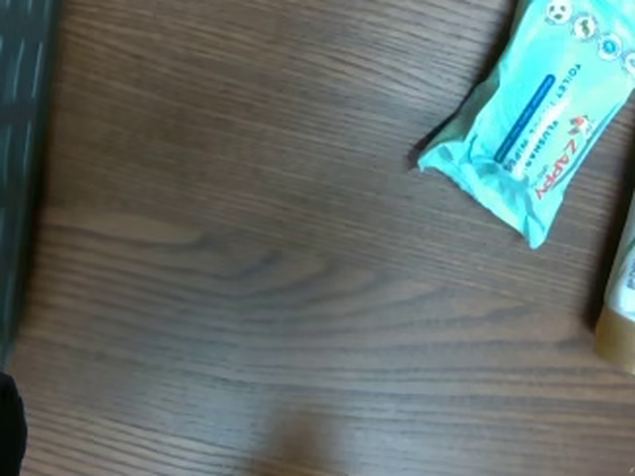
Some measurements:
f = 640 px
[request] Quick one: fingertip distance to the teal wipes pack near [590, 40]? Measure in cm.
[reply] 26.0 cm.
